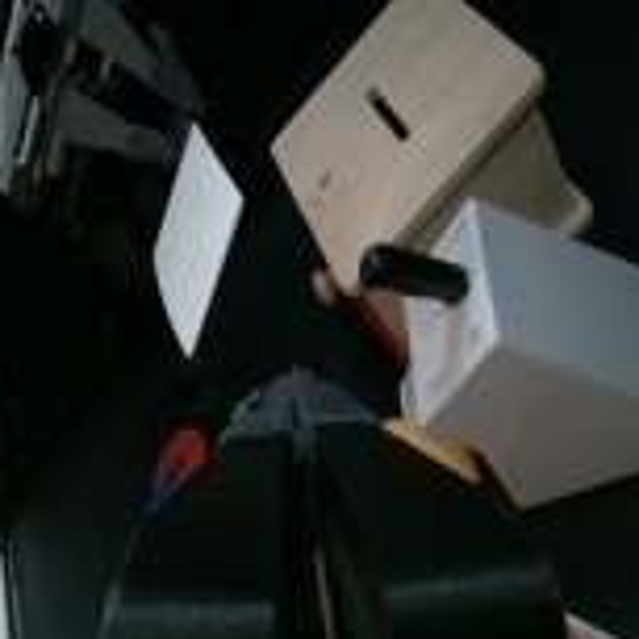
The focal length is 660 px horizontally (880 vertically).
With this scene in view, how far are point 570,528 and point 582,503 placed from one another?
1.3 cm

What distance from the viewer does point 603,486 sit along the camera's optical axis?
15.02 inches

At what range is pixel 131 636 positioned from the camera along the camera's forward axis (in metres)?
0.070

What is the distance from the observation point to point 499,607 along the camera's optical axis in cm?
7.4

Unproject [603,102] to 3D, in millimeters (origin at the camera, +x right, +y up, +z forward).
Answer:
(208, 120, 503)

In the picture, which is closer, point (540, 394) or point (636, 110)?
point (540, 394)

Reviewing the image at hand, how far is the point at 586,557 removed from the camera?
0.371 meters

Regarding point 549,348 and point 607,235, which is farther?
point 607,235

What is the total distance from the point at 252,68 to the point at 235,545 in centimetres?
77.0

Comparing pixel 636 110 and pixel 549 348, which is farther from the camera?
pixel 636 110

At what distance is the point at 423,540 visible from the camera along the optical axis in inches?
3.28

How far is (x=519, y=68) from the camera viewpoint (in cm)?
40.7

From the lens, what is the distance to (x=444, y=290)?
330 millimetres

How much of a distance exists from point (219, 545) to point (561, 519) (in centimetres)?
34.6

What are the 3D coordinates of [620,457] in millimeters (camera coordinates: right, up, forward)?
(159, -55, 362)

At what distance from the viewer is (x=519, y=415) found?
0.342 m

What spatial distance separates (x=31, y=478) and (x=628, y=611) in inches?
28.42

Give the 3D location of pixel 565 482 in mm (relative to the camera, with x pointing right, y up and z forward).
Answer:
(136, -68, 376)

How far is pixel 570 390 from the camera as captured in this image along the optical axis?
1.083 feet

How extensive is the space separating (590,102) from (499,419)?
0.255m

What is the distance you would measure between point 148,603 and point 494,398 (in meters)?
0.283
